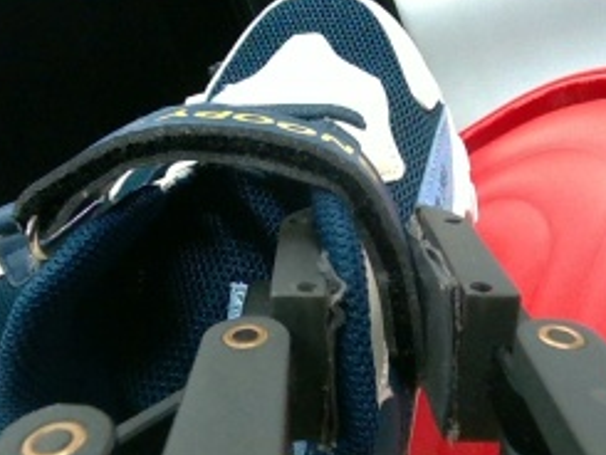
Could you check which is nearer to the camera, pixel (112, 297) or pixel (466, 80)? -> pixel (112, 297)
what is distance of pixel (384, 137) to the camera
In centimetres, please. Digits only. -> 13.2
Say the depth of pixel (77, 58). In centimetres, please. Digits only. -> 116.9
depth of pixel (515, 429)
In centimetres, please. Digits only. -> 7.1
Now determine: pixel (584, 122) or pixel (129, 394), which is farther from the camera? -> pixel (584, 122)
